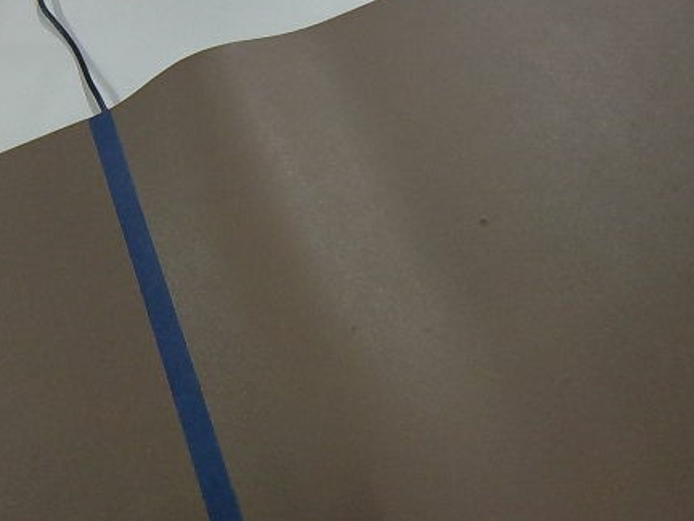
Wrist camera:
<question>Between the point at <122, 77> and the point at <691, 433>, which is at greater depth?</question>
<answer>The point at <122, 77> sits farther back.</answer>
<question>Find out if the point at <693, 311> is farther than 0.17 meters from the camera
Yes or no?</question>
<answer>Yes</answer>
<question>Distance between the point at <122, 77> and the point at <686, 489> please
Use metres. No need to be exact.</question>
<answer>About 0.38 meters apart.</answer>
<question>Please estimate how far the point at <143, 246> lies from the point at <691, 433>. Use metres. No need to be exact.</question>
<answer>Just about 0.20 meters.</answer>
<question>What's the camera's distance to the point at <686, 489> in metres? No need to be exact.</question>
<answer>It's roughly 0.23 meters from the lens.</answer>
<question>Tell me which of the point at <620, 335> and the point at <143, 246> is more distant from the lens.</question>
<answer>Looks like the point at <143, 246>.</answer>
<question>What's the distance from my viewpoint to the point at <333, 285> in metres? No need to be exact.</question>
<answer>Roughly 0.27 meters.</answer>
